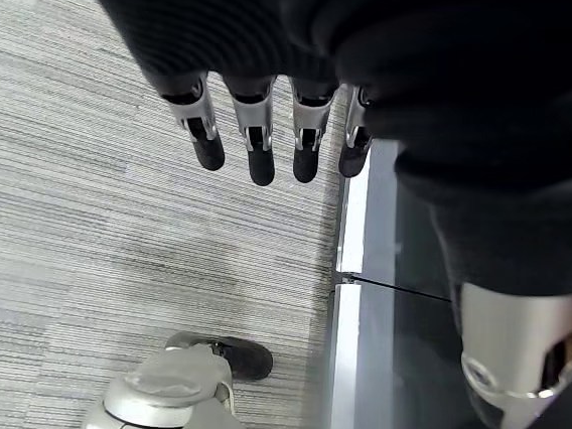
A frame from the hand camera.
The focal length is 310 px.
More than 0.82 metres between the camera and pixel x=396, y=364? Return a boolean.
False
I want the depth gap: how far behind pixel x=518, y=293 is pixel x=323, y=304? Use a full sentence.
The distance from the camera to pixel x=323, y=304 exceeds that to pixel x=518, y=293 by 0.559 metres.
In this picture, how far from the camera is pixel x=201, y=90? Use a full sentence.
Judging by eye, pixel x=201, y=90 is 0.125 metres from the camera.
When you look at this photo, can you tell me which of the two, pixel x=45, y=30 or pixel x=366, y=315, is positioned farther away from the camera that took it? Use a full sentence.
Comparing pixel x=366, y=315 and pixel x=45, y=30, the more distant object is pixel x=45, y=30.
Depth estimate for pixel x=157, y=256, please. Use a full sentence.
In camera coordinates, pixel x=157, y=256 has a depth of 0.557 metres.
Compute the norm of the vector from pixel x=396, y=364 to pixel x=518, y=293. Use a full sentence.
The straight-line distance between pixel x=396, y=364 and pixel x=518, y=293 is 0.474 metres.
